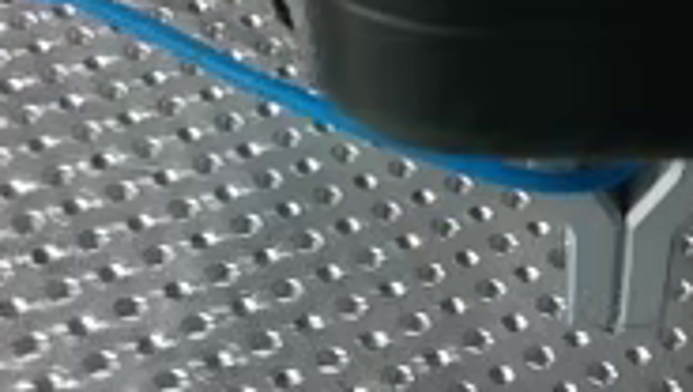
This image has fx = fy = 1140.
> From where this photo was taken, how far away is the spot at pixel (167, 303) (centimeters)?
Its depth is about 35.0 cm.
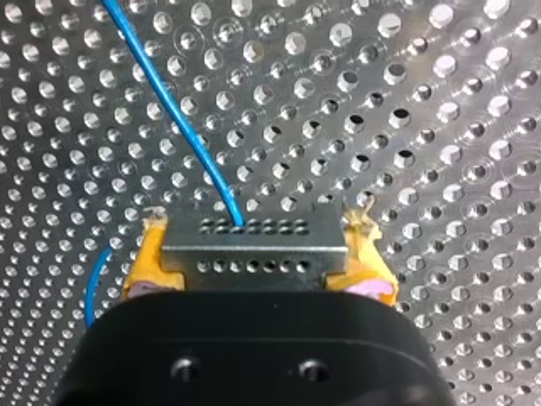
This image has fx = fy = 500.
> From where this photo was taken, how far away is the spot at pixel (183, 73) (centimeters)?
Its depth is about 24.7 cm.
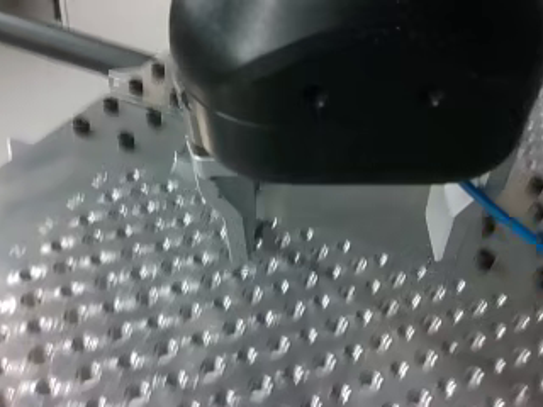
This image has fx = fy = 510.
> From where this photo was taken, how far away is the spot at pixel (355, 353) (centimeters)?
Its depth is about 21.5 cm.
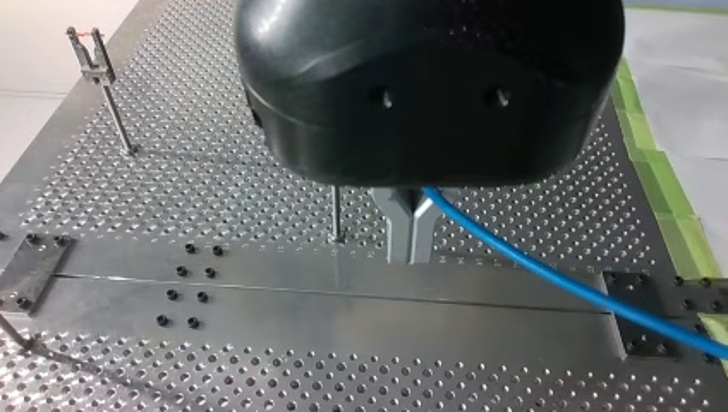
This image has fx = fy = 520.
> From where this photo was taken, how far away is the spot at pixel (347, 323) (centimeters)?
Its depth is about 51.7 cm.
